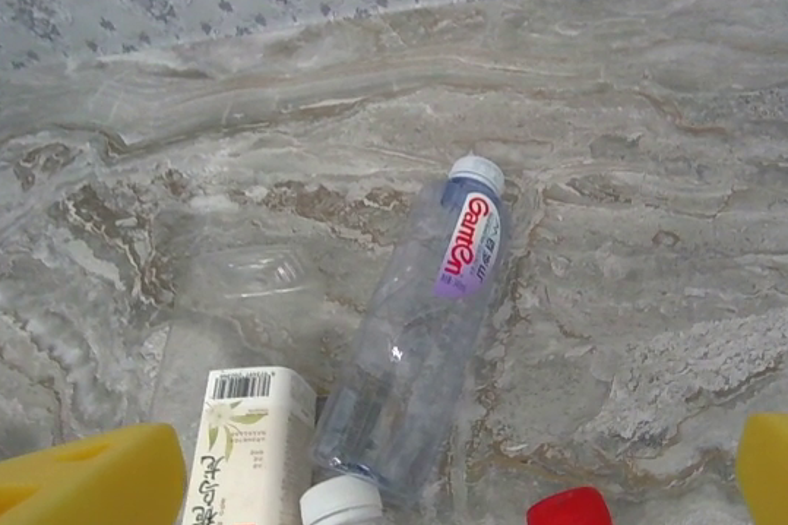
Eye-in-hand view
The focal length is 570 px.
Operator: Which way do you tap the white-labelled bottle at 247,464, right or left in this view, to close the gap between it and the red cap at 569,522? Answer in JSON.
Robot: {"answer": "right"}
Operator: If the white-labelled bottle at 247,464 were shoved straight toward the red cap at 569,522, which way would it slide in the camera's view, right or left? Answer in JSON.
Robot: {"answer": "right"}
